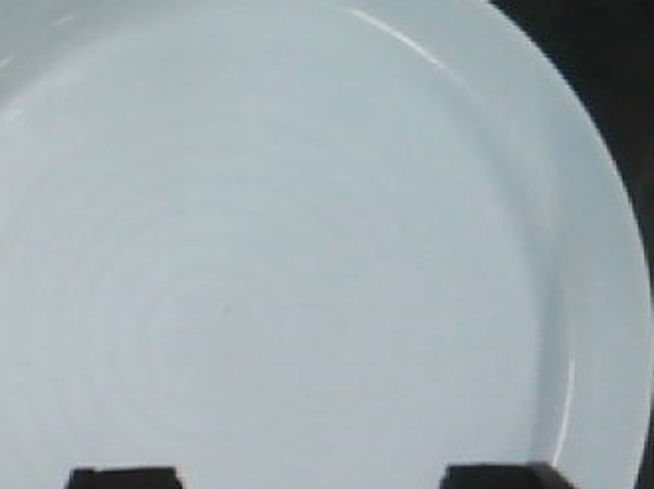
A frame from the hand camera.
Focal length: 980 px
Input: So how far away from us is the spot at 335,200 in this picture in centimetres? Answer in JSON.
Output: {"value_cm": 22.3}
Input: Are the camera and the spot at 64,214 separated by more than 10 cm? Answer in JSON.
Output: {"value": true}
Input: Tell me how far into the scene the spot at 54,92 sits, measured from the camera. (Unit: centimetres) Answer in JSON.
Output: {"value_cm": 23.2}
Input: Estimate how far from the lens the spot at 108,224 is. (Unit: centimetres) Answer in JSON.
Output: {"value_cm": 22.6}
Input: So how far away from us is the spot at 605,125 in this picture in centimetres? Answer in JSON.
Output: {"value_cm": 22.8}
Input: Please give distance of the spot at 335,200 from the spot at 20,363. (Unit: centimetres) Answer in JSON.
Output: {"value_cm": 8.0}
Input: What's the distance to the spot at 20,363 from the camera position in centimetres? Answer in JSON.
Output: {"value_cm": 22.2}
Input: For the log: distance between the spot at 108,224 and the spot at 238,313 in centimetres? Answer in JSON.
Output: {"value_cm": 3.7}
